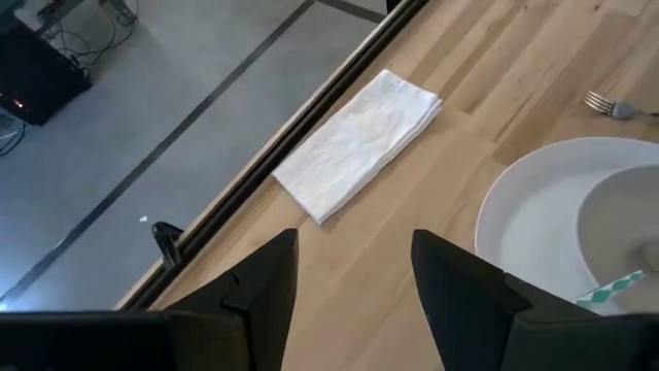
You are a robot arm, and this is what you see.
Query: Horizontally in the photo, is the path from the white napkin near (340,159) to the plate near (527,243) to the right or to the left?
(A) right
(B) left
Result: A
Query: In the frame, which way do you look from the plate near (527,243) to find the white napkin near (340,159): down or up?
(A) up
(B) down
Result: A
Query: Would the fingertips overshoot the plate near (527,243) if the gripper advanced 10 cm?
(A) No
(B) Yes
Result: A
